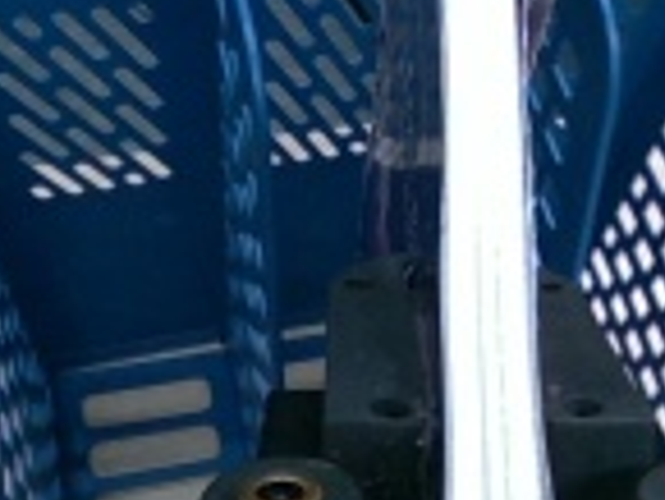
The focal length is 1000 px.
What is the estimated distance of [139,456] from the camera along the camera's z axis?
1.480ft

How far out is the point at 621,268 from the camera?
43.2 cm

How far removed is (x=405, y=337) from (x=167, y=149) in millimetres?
270

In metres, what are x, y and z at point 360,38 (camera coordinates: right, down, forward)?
(0.009, -0.068, 0.328)

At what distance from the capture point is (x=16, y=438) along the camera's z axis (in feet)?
1.066

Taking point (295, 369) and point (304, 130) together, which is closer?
point (304, 130)

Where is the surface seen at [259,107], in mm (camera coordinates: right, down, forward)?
(-16, -31, 222)

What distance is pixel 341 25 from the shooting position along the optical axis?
322 mm

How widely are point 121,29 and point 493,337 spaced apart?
249 mm

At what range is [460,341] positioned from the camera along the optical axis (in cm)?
7.6

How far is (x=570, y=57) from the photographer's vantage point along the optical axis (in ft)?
0.880

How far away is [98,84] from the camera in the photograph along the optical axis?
319 mm

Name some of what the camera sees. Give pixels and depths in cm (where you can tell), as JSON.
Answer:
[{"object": "magazine", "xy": [488, 318], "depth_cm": 7.7}, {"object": "divider", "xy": [227, 135]}, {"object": "rack", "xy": [57, 272], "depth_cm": 40.1}]

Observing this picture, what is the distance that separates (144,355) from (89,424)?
4.1cm

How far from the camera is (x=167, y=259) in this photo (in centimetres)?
41.5

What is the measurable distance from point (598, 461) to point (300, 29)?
0.845 feet

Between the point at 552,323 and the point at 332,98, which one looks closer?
the point at 552,323

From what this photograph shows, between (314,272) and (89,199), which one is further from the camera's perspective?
(314,272)
